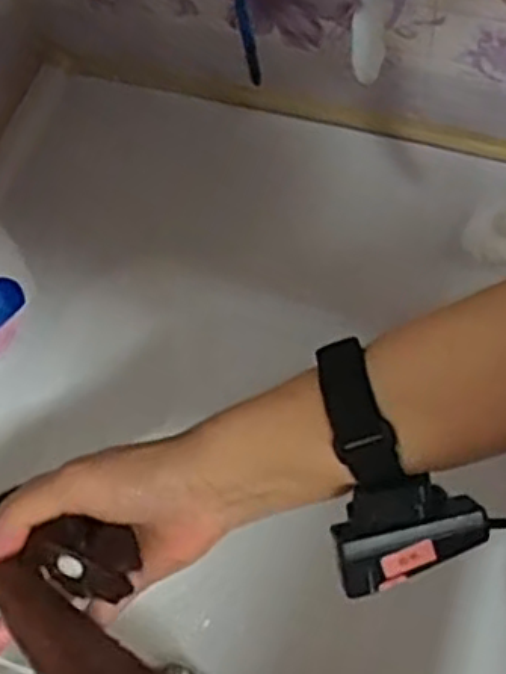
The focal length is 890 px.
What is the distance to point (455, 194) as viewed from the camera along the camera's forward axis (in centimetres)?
60.6

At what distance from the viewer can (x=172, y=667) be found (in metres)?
0.633

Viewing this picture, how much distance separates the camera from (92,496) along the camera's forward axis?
424 millimetres

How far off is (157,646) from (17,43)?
1.464 ft

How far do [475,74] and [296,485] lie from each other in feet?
1.056

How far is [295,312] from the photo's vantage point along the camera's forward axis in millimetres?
607

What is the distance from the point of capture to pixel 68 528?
0.427 m

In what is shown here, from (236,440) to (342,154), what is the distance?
0.291m

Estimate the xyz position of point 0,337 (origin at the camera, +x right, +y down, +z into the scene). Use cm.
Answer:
(-15.2, -0.1, 56.3)

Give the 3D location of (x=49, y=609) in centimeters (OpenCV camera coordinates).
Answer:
(-9.2, 12.5, 43.0)

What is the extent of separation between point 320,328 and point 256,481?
0.198 meters

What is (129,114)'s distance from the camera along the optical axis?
2.238ft

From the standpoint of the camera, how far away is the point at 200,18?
625 millimetres

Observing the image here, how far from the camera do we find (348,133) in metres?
0.648

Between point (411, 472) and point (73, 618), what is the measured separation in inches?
6.84

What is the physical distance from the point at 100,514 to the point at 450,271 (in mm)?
292

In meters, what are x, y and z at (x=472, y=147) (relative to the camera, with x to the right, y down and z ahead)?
(0.162, -0.140, 0.632)

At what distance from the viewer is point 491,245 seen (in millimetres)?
588
